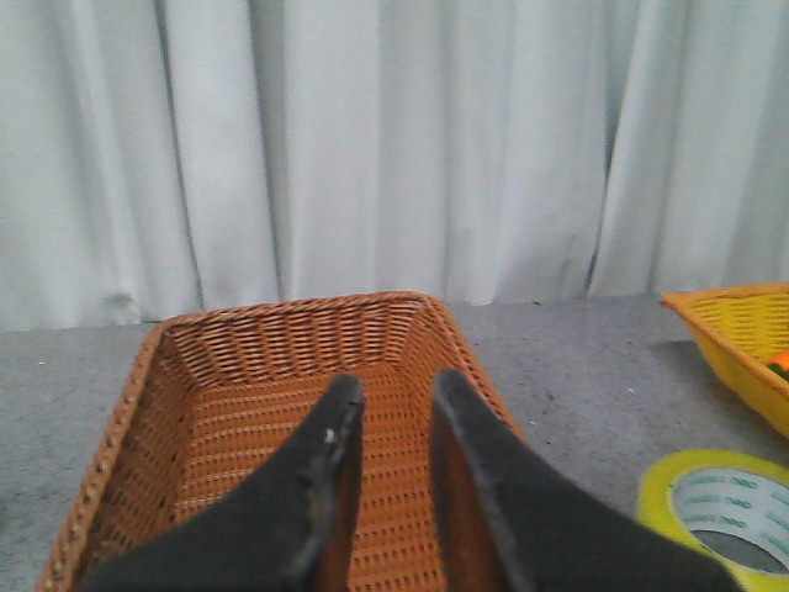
<question>What is the lateral distance, with direction, from the gripper tips to the brown basket at pixel <236, 371> (cm)? No need to be exact.</question>
<answer>13 centimetres left</answer>
<question>how far ahead of the gripper tips is the brown basket at pixel <236, 371> along its axis
Give it in cm. No need to be exact.</question>
<answer>about 36 centimetres</answer>
